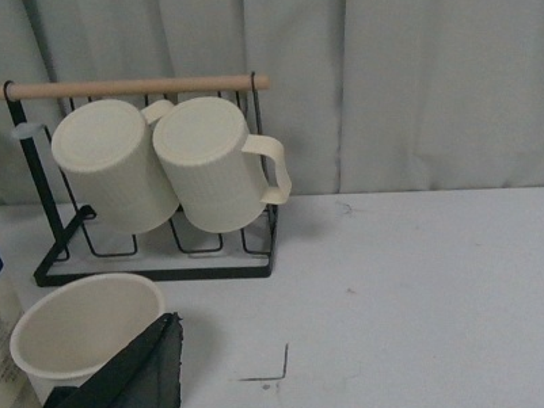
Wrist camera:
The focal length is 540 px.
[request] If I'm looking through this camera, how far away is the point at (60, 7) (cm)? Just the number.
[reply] 53
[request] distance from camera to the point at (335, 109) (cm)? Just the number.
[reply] 57
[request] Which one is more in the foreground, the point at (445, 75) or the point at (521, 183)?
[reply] point at (445, 75)
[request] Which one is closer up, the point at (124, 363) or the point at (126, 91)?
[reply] point at (124, 363)
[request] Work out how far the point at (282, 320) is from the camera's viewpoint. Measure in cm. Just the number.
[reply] 47
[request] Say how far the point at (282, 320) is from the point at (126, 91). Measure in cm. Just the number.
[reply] 25
